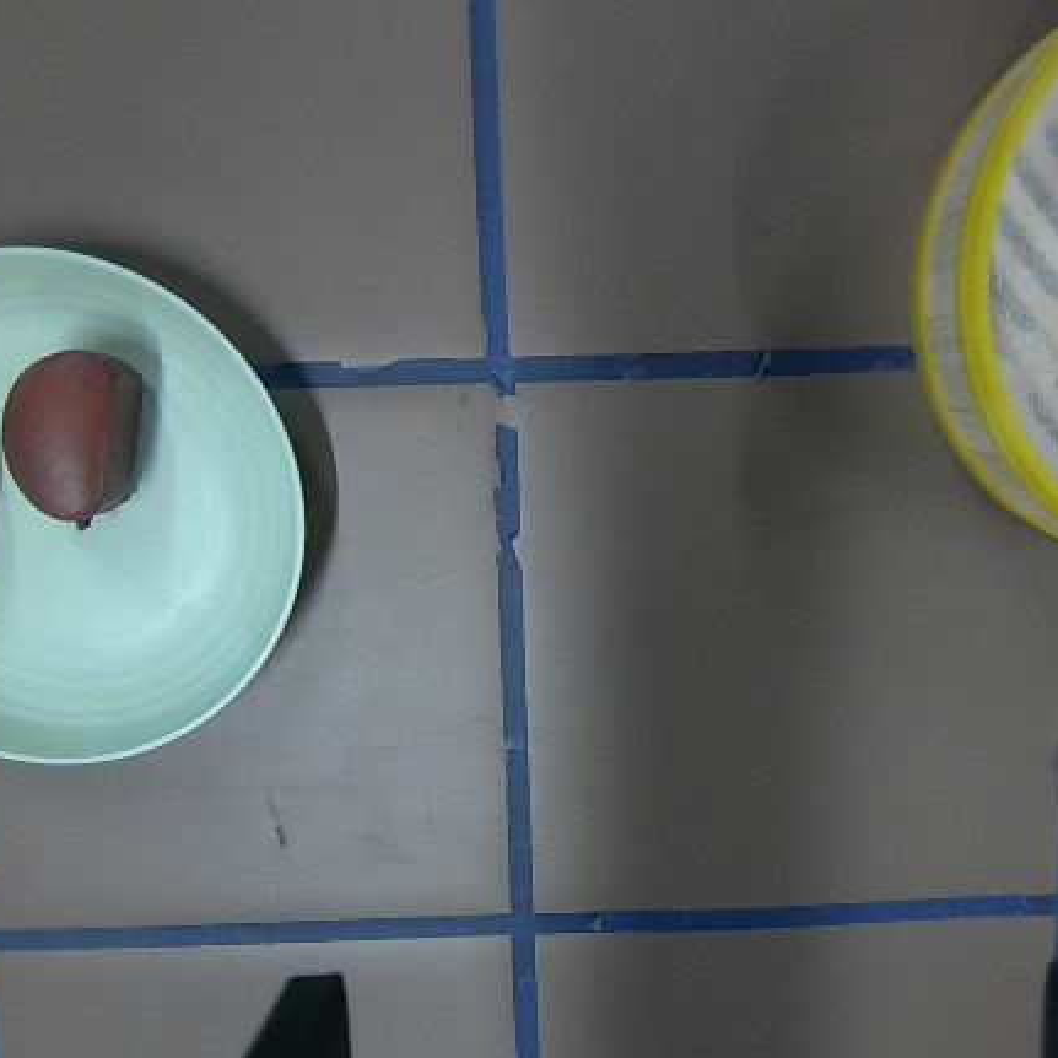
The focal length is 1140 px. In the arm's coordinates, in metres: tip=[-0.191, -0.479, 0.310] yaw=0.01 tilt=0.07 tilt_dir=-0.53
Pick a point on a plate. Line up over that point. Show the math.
Plate: at (99, 639)
Spot straight below the gripper: (591, 619)
Gap right in the image: about -0.203 m
Gap up in the image: about -0.001 m
Image right, in the arm's axes = (cos(yaw), sin(yaw)) = (cos(0.01), sin(0.01)) = (1.000, 0.010)
Image up, in the arm's axes = (-sin(yaw), cos(yaw)) = (-0.010, 1.000)
Move = gap right * image right + gap up * image up = -0.203 * (1.000, 0.010) + (-0.001) * (-0.010, 1.000) = (-0.203, -0.003) m
Goal = tip + move = (-0.191, -0.479) + (-0.203, -0.003) = (-0.394, -0.482) m
Length of the move = sqrt((-0.203)^2 + (-0.003)^2) = 0.203 m
Lined up to begin with (within 0.02 m)? 0.203 >= 0.02, so no
